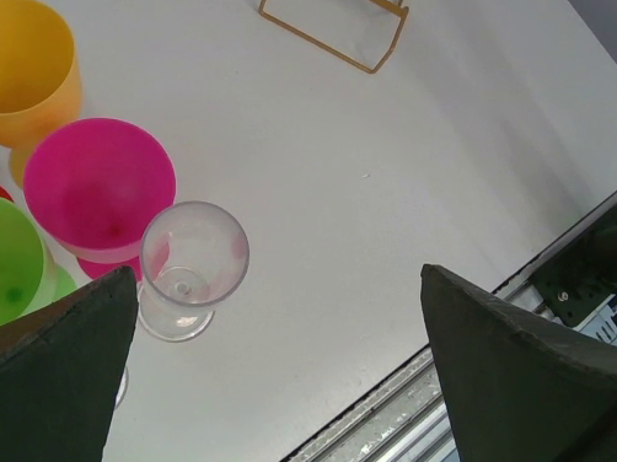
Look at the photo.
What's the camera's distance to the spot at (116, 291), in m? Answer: 0.129
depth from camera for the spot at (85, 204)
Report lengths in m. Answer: 0.342
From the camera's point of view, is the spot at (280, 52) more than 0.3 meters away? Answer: Yes
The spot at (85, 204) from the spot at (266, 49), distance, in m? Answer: 0.281
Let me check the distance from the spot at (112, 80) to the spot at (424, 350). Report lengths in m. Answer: 0.411
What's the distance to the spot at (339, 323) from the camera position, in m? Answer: 0.466
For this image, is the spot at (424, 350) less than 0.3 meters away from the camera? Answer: No
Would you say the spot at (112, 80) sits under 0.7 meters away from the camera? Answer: Yes
